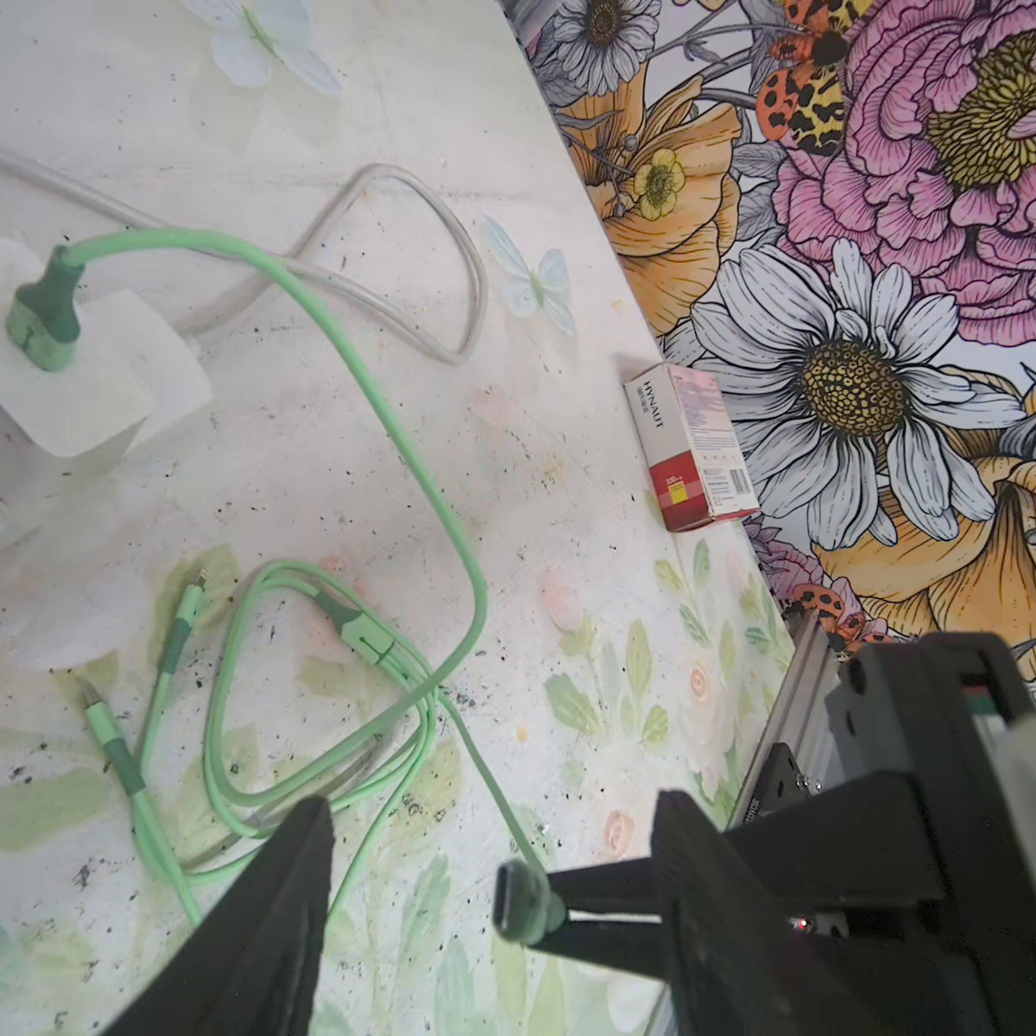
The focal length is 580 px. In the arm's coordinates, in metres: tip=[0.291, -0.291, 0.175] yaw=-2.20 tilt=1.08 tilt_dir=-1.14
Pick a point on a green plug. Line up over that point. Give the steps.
Green plug: pixel (43, 325)
Where the gripper would land: (187, 799)
Error right in the picture: about -0.078 m
Error up in the picture: about 0.104 m
Picture right, in the arm's axes = (cos(yaw), sin(yaw)) = (cos(-2.20), sin(-2.20)) = (-0.589, -0.808)
Picture up, in the arm's axes = (-sin(yaw), cos(yaw)) = (0.808, -0.589)
Move = error right * picture right + error up * picture up = -0.078 * (-0.589, -0.808) + 0.104 * (0.808, -0.589) = (0.130, 0.002) m
New position = tip + move = (0.291, -0.291) + (0.130, 0.002) = (0.421, -0.289) m
Distance to move = sqrt(0.130^2 + 0.002^2) = 0.130 m
Lined up before the move (within 0.02 m)? 0.130 >= 0.02, so no
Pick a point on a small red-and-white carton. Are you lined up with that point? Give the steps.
Small red-and-white carton: pixel (699, 472)
Where the gripper would land: (187, 799)
Error right in the picture: about 0.348 m
Error up in the picture: about 0.224 m
Picture right, in the arm's axes = (cos(yaw), sin(yaw)) = (cos(-2.20), sin(-2.20)) = (-0.589, -0.808)
Picture up, in the arm's axes = (-sin(yaw), cos(yaw)) = (0.808, -0.589)
Move = error right * picture right + error up * picture up = 0.348 * (-0.589, -0.808) + 0.224 * (0.808, -0.589) = (-0.024, -0.413) m
New position = tip + move = (0.291, -0.291) + (-0.024, -0.413) = (0.267, -0.704) m
Distance to move = sqrt((-0.024)^2 + (-0.413)^2) = 0.414 m
Lined up (within 0.02 m)? 0.414 >= 0.02, so no
